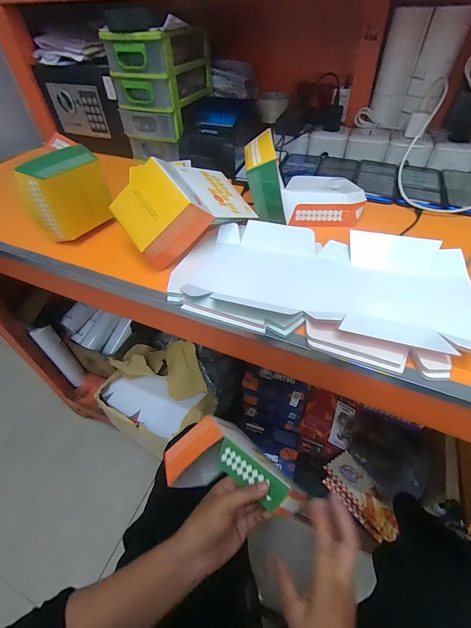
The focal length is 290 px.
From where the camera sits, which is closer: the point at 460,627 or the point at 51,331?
the point at 460,627

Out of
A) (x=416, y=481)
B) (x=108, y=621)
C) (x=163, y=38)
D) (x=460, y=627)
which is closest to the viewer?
(x=108, y=621)

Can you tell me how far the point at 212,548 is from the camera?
1.005ft

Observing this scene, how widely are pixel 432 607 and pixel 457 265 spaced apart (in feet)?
1.543

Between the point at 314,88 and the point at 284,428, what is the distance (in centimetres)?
92.3

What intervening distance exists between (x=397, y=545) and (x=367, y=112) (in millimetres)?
844

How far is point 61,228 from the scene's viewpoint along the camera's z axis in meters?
0.431

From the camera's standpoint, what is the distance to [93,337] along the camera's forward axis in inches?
39.79

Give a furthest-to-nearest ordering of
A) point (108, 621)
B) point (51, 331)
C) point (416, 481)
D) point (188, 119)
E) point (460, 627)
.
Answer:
point (51, 331) > point (416, 481) > point (188, 119) > point (460, 627) > point (108, 621)

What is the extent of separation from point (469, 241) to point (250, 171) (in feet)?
1.138

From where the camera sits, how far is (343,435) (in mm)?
888

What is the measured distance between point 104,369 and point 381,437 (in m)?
1.014

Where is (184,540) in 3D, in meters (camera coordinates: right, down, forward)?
(-0.053, 0.240, 0.307)

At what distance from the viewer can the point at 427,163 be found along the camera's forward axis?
1.957 feet

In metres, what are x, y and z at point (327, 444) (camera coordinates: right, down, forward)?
(0.282, 0.399, 0.886)

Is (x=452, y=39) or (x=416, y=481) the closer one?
(x=452, y=39)

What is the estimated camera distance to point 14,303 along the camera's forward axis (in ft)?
2.601

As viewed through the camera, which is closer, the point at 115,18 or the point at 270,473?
the point at 270,473

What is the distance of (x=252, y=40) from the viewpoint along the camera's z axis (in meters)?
0.642

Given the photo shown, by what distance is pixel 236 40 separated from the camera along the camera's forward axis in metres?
0.635

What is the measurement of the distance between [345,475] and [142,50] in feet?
3.472

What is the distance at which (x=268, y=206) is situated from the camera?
45.1 centimetres

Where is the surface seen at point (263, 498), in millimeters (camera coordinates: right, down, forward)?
(33, 218, 343)
